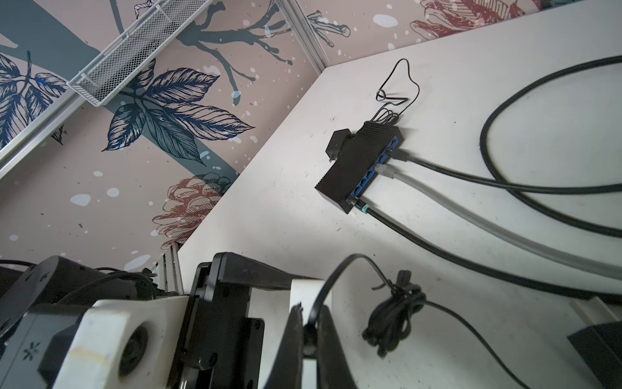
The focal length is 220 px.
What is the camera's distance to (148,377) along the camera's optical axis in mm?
103

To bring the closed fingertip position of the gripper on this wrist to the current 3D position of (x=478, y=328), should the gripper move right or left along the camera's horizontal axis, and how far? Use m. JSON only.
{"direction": "right", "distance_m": 0.139}

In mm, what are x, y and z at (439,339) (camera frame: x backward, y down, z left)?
(-189, 120, -112)

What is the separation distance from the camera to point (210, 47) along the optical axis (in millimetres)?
597

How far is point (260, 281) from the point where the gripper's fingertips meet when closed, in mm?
79

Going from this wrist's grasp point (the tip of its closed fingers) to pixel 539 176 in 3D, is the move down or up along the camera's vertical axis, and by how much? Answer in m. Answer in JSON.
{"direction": "up", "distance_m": 0.064}

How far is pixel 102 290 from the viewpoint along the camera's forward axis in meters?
0.165

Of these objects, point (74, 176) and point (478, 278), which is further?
point (74, 176)

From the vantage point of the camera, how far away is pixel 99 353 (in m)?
0.085

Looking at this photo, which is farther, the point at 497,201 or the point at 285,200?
the point at 285,200

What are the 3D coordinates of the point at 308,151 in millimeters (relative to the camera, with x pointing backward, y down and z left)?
(-495, -83, 3)

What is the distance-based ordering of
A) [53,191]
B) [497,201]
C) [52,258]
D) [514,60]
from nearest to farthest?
1. [52,258]
2. [497,201]
3. [514,60]
4. [53,191]

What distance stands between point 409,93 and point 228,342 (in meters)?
0.433

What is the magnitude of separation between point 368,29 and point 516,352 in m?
0.660

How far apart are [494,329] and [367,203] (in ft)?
0.589

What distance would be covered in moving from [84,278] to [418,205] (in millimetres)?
322

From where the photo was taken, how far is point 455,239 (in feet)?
0.733

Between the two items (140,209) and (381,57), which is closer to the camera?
(381,57)

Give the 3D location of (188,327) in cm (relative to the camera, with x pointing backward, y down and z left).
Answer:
(-15.4, 9.1, 8.6)

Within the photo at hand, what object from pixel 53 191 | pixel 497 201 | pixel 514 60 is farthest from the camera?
pixel 53 191

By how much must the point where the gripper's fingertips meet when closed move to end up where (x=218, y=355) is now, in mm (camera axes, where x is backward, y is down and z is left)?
(-57, 56, 62)

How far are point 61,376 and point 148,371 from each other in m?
0.031

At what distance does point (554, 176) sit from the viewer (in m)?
0.204

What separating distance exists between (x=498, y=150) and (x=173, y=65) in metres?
0.698

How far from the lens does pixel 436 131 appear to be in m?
0.313

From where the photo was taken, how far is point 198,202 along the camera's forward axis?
0.675m

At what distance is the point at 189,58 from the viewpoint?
1.896ft
